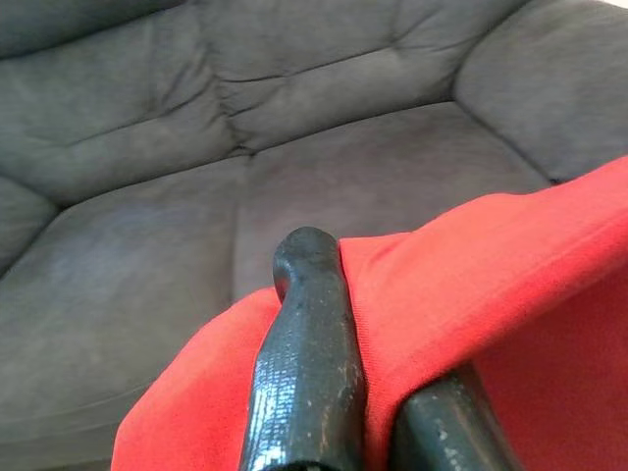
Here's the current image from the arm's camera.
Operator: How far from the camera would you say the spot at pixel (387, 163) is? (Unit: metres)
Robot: 0.647
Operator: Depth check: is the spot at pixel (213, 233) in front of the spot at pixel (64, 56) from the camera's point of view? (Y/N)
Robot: Y
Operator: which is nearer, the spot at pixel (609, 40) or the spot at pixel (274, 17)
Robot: spot at pixel (609, 40)
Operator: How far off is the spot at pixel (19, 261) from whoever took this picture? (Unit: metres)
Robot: 0.769
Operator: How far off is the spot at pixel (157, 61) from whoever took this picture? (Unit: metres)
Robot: 0.817
